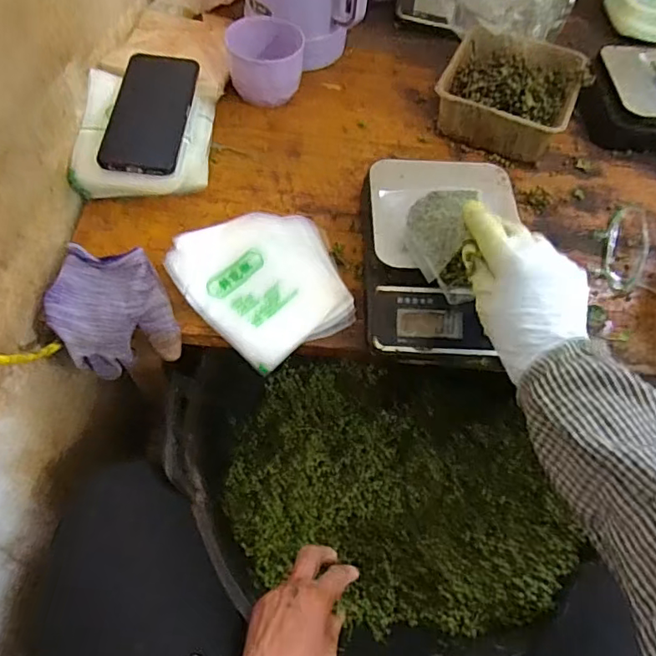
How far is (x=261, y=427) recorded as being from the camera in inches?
26.81

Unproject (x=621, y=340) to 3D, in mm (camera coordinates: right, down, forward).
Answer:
(276, 12, 516)

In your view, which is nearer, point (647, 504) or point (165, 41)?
point (647, 504)

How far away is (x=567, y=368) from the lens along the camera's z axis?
34.7cm

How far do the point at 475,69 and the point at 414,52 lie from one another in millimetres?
142

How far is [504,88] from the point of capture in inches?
25.20

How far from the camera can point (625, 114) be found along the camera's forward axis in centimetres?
65.4

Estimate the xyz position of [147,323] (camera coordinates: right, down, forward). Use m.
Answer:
(-0.165, -0.004, 0.496)

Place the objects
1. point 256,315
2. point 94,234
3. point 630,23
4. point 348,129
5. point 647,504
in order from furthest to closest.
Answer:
1. point 630,23
2. point 348,129
3. point 94,234
4. point 256,315
5. point 647,504

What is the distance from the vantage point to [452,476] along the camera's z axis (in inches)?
26.13

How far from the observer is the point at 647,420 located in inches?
12.78

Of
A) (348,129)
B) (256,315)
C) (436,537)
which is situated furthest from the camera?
(348,129)

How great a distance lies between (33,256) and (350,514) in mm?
431

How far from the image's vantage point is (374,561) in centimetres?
62.4

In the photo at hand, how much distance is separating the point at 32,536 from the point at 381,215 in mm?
458

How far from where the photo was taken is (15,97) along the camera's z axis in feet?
1.450

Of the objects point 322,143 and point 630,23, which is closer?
point 322,143

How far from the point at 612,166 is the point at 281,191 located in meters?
0.399

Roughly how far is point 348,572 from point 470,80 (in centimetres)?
56.7

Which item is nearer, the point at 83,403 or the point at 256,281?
the point at 256,281

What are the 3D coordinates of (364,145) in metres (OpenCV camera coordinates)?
(0.045, -0.221, 0.662)

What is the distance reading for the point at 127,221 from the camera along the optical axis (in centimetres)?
57.2

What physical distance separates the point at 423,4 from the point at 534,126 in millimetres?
295
